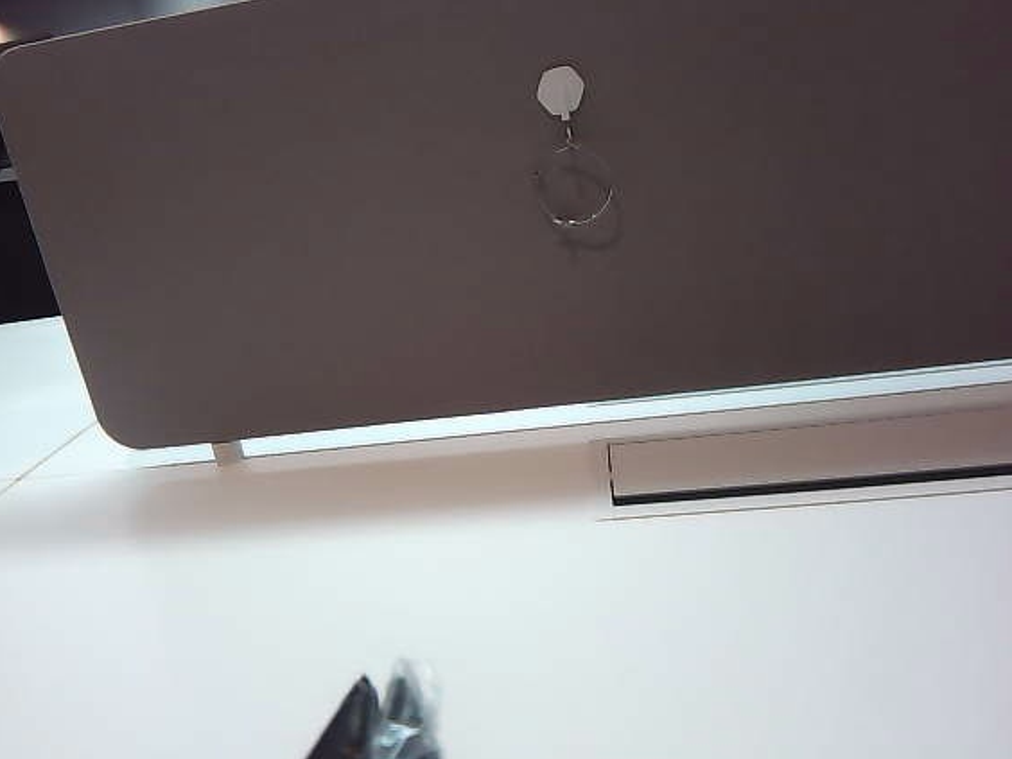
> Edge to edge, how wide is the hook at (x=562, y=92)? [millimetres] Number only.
30
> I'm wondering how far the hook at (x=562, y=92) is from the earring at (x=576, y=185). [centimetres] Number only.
6.3
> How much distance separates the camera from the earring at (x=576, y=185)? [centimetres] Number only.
57.3
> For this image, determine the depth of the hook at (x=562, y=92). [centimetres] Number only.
55.2
